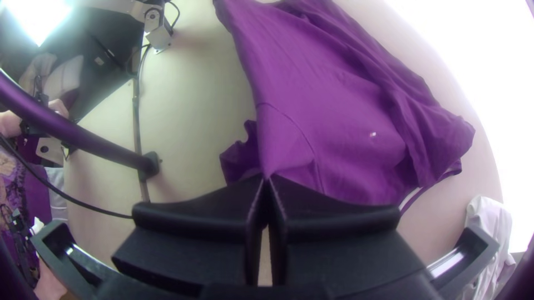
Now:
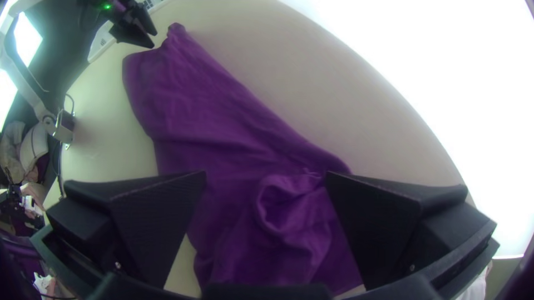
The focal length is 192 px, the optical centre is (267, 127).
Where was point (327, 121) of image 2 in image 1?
[421, 73]
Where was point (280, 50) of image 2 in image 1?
[391, 27]
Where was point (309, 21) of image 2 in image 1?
[403, 17]
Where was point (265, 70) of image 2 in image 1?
[385, 35]
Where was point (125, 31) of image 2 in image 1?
out of view
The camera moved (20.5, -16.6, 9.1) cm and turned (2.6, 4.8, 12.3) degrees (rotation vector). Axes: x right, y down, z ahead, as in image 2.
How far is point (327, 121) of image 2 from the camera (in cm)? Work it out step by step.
Match in image 1: (421, 73)
Lens distortion: too large to triangulate
Depth ≈ 25.5 cm
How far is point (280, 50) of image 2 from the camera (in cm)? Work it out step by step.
Match in image 1: (391, 27)
Lens distortion: too large to triangulate
Depth ≈ 31.5 cm
